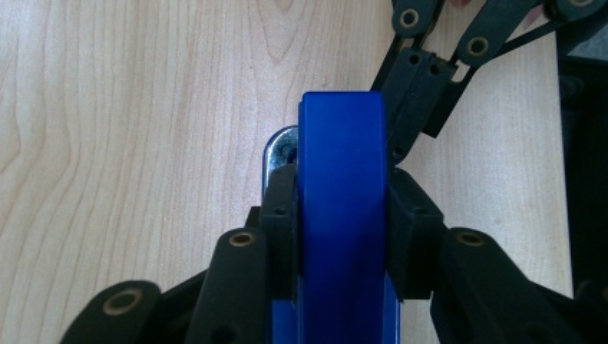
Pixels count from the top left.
pixel [92, 267] camera depth	13.2 centimetres
deeper object, pixel [501, 222] vs pixel [433, 222]	pixel [501, 222]
pixel [455, 91] compared to the smooth blue stapler near [343, 215], nearer	the smooth blue stapler near [343, 215]
camera-to-pixel [59, 181] distance	13.9 centimetres
far object pixel [377, 197] vs pixel [483, 152]	pixel [483, 152]
